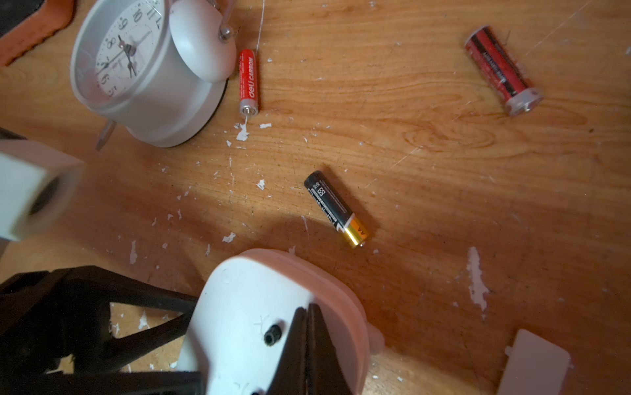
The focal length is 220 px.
Query: A mislabeled point sits on the black-and-gold battery seen at 334,206 although it was supposed to mark the red battery seen at 520,96. Is the mistake an offset to the right or left?
A. left B. right
Result: A.
Query: Is the left half of the image free of the red battery seen at 520,96?
A. no B. yes
Result: B.
Query: Numbering them 1 and 2 from the right in this photo, which gets number 1, the black-and-gold battery seen at 334,206 or the white alarm seen at 154,52?
A. the white alarm B. the black-and-gold battery
Result: B.
